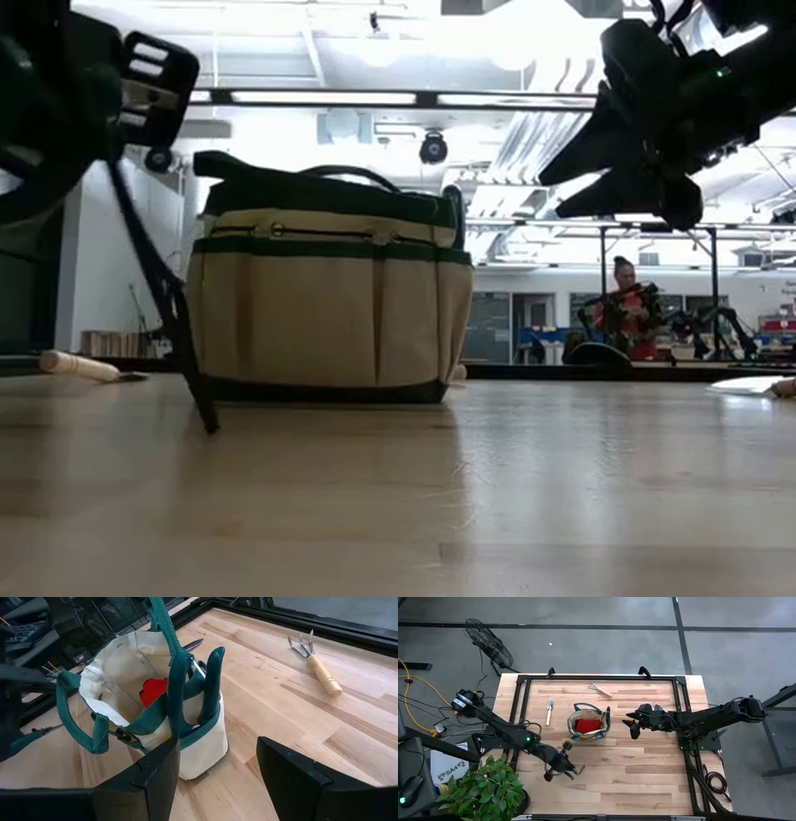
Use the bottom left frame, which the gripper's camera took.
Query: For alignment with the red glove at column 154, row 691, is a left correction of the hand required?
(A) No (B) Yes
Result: (B)
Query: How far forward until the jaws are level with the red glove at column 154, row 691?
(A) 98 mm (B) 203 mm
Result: (B)
